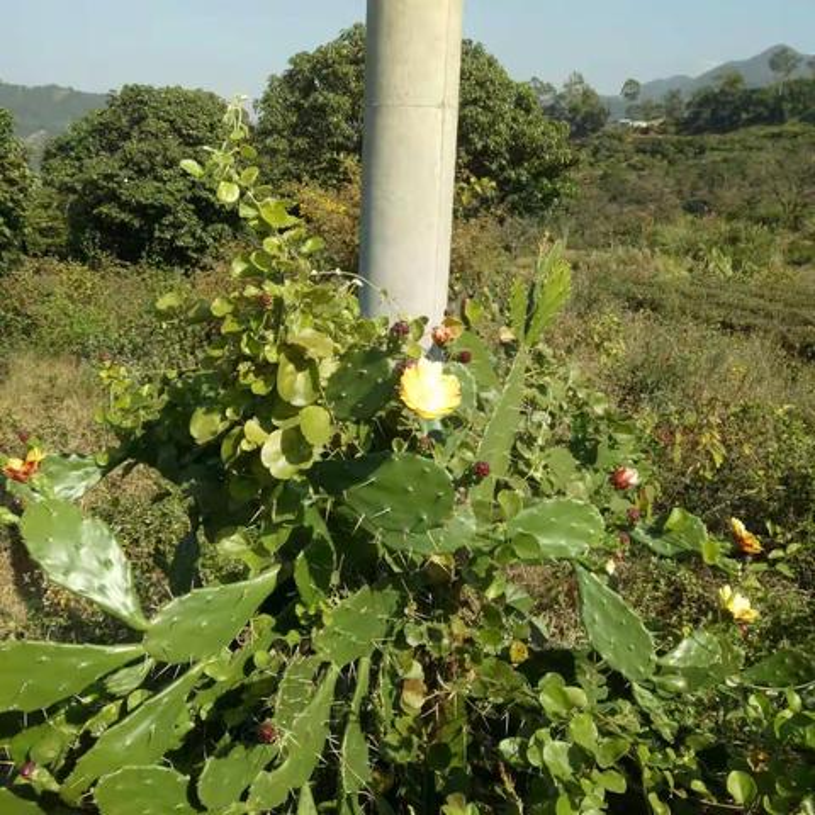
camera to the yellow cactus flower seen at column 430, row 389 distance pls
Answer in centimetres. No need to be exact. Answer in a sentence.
From where the picture was taken, the yellow cactus flower seen at column 430, row 389 is about 161 centimetres away.
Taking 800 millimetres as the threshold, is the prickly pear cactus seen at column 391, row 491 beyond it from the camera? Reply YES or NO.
YES
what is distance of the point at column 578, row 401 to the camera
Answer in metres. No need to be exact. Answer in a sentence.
The point at column 578, row 401 appears at a camera distance of 2.19 metres.
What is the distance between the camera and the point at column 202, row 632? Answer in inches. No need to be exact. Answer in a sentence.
Measured from the camera, the point at column 202, row 632 is 67 inches away.
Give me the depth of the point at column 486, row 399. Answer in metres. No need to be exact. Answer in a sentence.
From where the picture was taken, the point at column 486, row 399 is about 1.95 metres away.
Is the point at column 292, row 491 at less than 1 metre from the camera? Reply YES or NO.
NO
